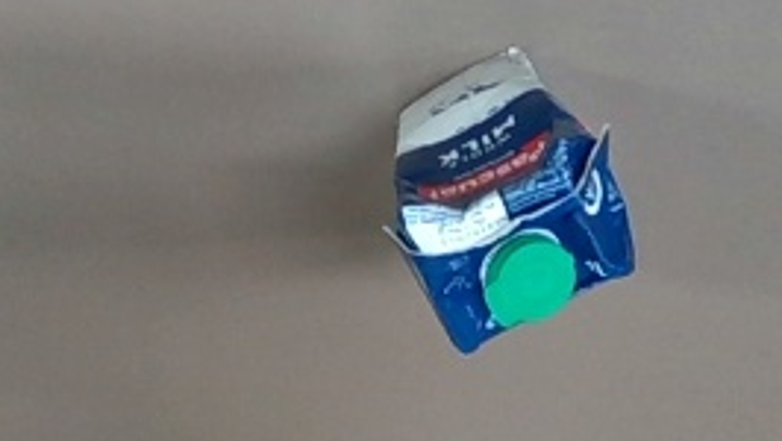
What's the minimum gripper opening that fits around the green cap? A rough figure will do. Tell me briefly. Around 3 centimetres, I'd say.
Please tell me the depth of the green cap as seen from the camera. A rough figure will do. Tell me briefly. Roughly 40 centimetres.
